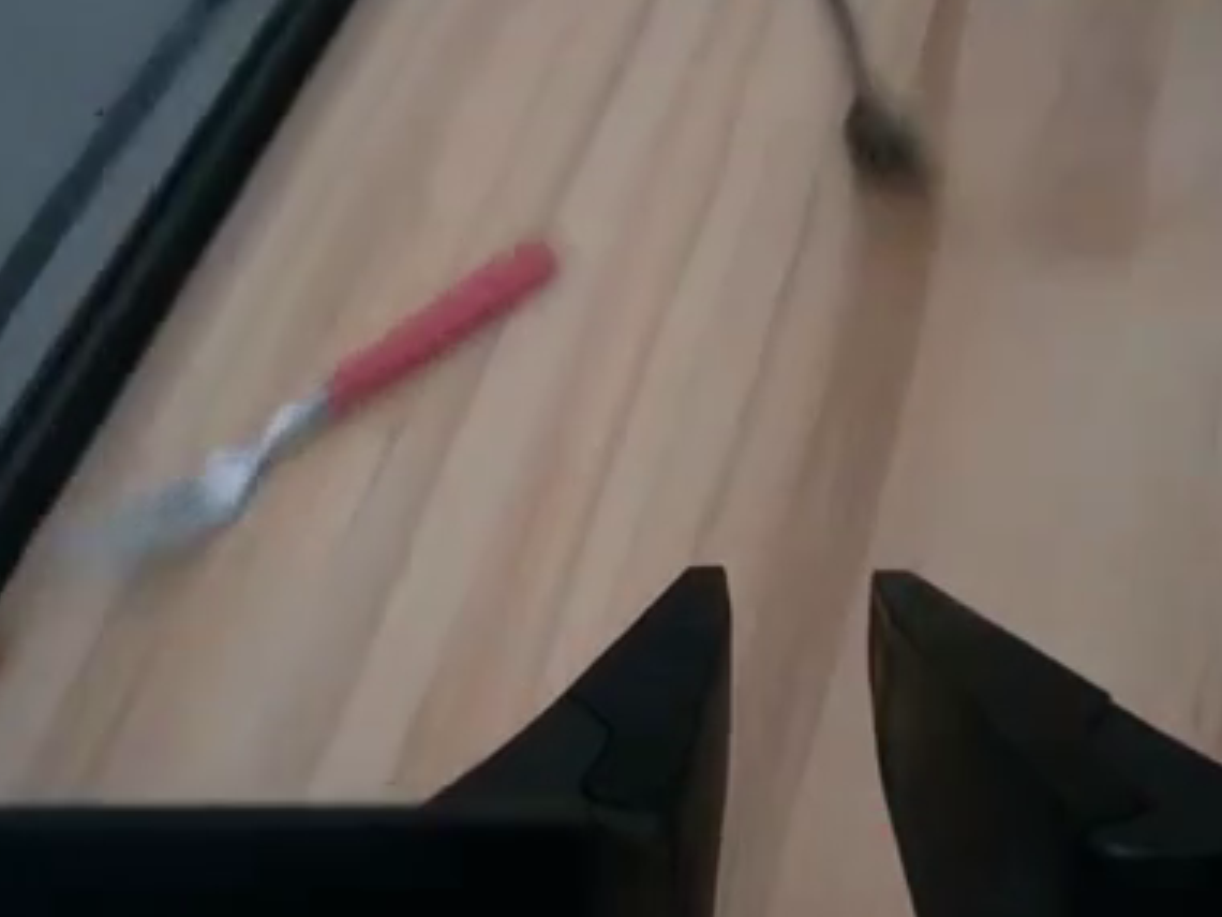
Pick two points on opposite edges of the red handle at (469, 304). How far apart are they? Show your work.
Physical size: about 9.5 cm
Opposite edges: (328, 399), (553, 249)
Size in the image = sqrt((553 - 328)^2 + (399 - 249)^2) = 270 px
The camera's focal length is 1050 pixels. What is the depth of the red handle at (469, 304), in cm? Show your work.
Depth = focal length * physical size / size in the image = 1050 * 9.5 / 270 = 36.9 cm
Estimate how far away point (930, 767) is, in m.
0.086
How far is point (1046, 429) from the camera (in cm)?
33.6
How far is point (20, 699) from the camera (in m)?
0.327
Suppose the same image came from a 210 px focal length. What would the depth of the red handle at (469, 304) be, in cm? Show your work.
Depth = focal length * physical size / size in the image = 210 * 9.5 / 270 = 7.4 cm
